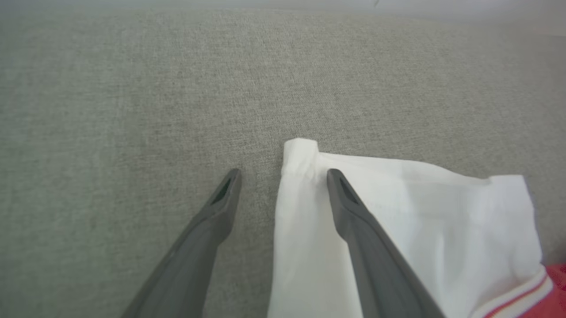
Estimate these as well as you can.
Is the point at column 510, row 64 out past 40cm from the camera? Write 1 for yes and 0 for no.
0
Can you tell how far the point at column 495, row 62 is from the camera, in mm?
169mm
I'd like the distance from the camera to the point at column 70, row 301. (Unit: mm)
72mm
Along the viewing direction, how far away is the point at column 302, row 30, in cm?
14.4cm
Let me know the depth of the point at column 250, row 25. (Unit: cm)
13.7cm
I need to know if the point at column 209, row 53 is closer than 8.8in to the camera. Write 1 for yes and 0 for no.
1
